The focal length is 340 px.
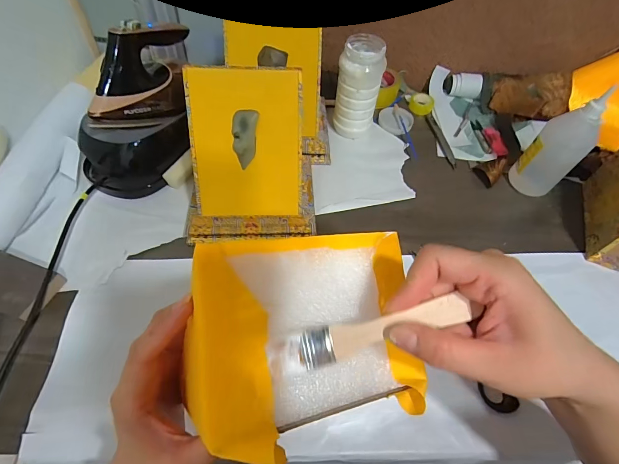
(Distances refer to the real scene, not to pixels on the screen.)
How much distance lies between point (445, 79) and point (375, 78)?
277 millimetres

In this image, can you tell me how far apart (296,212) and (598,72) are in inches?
28.58

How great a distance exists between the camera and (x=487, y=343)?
18.6 centimetres

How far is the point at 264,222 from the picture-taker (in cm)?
50.6

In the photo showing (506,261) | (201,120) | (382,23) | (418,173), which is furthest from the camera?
(382,23)

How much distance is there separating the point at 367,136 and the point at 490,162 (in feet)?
0.773

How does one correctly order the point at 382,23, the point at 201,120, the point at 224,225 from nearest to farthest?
the point at 201,120
the point at 224,225
the point at 382,23

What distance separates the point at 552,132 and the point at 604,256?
209mm

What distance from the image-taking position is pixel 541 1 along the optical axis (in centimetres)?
63.3

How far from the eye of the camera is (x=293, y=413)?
0.652 ft

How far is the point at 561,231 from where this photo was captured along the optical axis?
1.862 ft

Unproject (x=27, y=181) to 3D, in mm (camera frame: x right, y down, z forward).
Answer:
(-436, -78, 520)

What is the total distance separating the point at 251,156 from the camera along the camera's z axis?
47.3cm

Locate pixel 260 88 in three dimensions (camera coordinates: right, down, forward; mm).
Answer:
(-64, -190, 444)

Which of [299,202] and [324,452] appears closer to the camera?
[324,452]

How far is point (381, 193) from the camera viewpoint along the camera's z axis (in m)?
0.600

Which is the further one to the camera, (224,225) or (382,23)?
(382,23)

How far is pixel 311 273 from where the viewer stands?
227mm

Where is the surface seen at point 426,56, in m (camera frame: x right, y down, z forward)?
(0.258, -0.386, 0.737)

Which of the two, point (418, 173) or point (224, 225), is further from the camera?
point (418, 173)

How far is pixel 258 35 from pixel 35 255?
497mm

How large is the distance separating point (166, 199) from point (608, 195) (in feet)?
2.374

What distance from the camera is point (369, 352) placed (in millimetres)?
229
